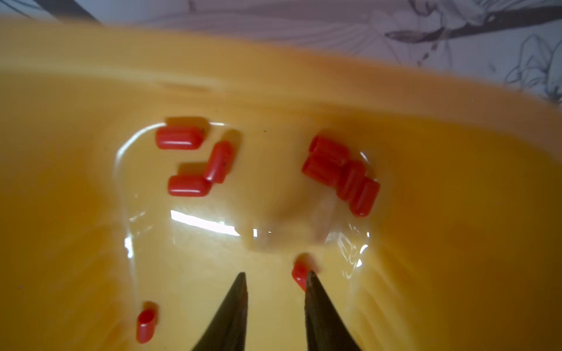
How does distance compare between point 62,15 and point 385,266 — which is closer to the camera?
point 62,15

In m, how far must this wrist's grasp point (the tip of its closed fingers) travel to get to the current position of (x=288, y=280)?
0.03

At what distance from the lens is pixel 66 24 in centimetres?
7.7

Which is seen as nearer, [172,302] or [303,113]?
[303,113]

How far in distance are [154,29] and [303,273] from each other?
13.2 cm

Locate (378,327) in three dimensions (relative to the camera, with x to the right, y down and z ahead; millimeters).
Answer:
(57, 81, 110)

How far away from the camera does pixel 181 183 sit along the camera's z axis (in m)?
0.09

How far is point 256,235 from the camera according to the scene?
0.352 ft

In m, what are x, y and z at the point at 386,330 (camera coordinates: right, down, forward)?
(0.059, 0.078, 0.104)

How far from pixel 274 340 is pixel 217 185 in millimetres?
112

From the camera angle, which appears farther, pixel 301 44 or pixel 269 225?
pixel 269 225

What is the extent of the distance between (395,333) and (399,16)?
13.6cm

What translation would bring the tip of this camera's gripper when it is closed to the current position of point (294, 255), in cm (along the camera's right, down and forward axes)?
(1.0, -0.6, 1.8)

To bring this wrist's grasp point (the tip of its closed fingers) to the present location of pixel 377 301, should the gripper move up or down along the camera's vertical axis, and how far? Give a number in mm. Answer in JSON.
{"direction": "down", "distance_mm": 17}

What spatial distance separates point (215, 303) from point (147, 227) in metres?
0.06

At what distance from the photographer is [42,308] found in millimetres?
74

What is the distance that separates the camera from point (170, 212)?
0.330ft

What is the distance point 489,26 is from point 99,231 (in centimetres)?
19.4

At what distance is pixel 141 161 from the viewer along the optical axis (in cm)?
9.2

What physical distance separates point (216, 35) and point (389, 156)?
0.09 meters

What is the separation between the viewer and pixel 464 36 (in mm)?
84

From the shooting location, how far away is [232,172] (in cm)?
9.5

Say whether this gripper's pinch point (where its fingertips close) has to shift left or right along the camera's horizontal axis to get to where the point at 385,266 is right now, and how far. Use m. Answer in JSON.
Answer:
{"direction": "right", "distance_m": 0.059}

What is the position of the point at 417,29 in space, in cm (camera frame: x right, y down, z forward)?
(6.0, -5.6, 8.3)

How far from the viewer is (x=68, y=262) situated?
8.3 centimetres
